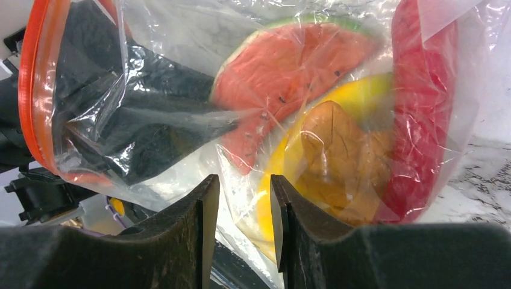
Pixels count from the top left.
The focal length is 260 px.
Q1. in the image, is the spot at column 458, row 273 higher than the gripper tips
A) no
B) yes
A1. A

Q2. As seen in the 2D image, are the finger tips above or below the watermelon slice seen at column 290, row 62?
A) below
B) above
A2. A

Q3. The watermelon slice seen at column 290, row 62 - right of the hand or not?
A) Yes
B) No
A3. A

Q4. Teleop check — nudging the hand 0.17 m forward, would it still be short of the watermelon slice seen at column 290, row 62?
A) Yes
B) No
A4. B

